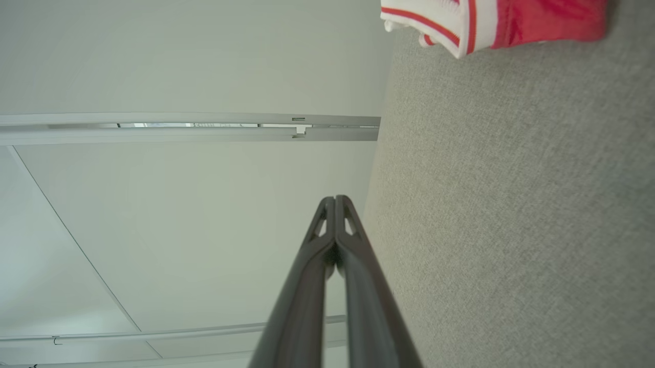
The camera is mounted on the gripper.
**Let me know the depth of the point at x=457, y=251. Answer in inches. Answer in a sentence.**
It's roughly 7.9 inches from the lens.

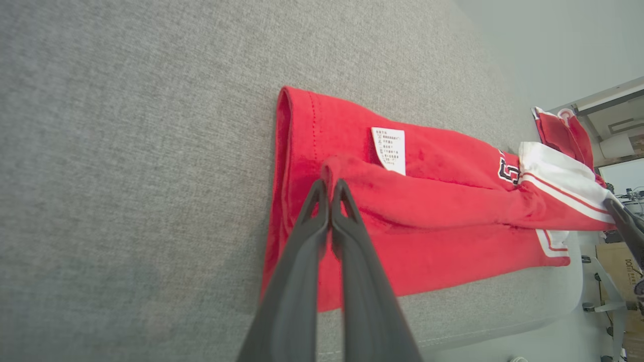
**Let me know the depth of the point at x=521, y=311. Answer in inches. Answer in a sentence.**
It's roughly 10.3 inches from the lens.

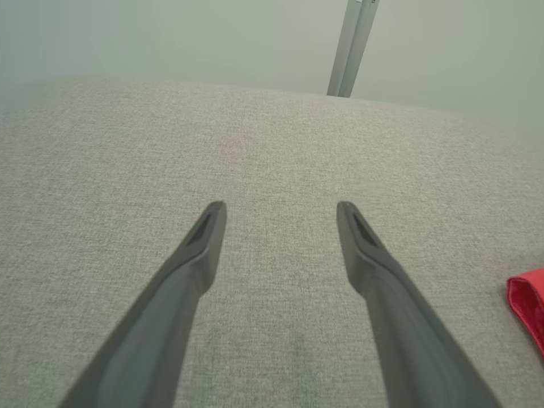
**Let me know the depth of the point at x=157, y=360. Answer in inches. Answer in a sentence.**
It's roughly 2.4 inches from the lens.

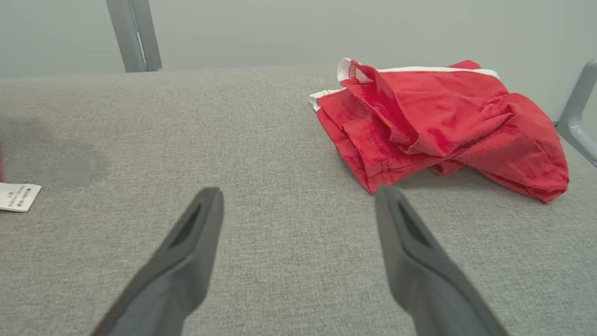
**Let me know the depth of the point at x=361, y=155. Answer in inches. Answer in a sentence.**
It's roughly 10.7 inches from the lens.

